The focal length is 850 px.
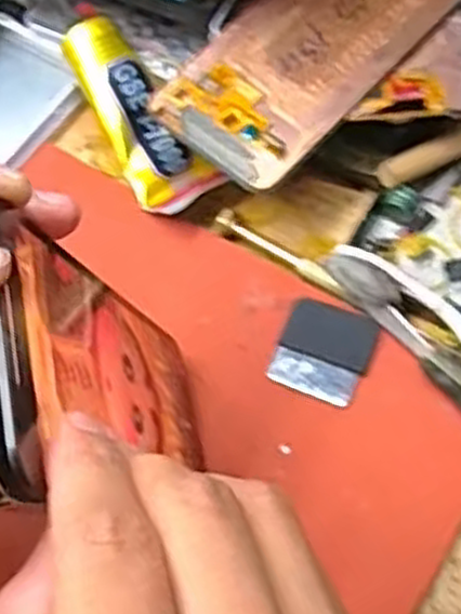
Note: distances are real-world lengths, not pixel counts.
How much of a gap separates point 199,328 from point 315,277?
5.6 centimetres

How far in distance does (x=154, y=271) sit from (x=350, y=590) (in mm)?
158

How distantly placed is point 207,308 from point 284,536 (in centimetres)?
18.6

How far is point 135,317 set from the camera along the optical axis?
310 millimetres

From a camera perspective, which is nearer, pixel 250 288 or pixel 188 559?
pixel 188 559

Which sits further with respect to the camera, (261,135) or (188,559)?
(261,135)

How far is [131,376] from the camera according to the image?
0.285 meters

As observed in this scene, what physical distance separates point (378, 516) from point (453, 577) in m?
0.036

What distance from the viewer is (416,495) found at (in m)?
0.331

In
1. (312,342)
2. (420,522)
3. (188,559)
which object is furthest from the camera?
(312,342)

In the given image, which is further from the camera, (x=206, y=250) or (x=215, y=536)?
(x=206, y=250)

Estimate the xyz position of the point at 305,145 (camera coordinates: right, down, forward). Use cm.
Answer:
(3.1, -6.7, 35.5)

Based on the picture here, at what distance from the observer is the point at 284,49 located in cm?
37.8

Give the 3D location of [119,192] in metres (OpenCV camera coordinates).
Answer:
(-0.052, -0.054, 0.402)

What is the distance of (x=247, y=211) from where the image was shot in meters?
0.401

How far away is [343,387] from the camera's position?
0.350 m

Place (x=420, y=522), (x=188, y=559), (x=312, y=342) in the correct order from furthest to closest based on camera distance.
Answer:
1. (x=312, y=342)
2. (x=420, y=522)
3. (x=188, y=559)

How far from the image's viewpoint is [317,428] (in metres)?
0.345

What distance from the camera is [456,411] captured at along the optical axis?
342 mm

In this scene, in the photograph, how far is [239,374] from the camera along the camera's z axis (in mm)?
357

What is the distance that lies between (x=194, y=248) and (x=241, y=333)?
0.049 meters

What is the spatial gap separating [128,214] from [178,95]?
2.28 inches

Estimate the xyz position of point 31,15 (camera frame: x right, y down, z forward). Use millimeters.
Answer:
(-102, -150, 444)
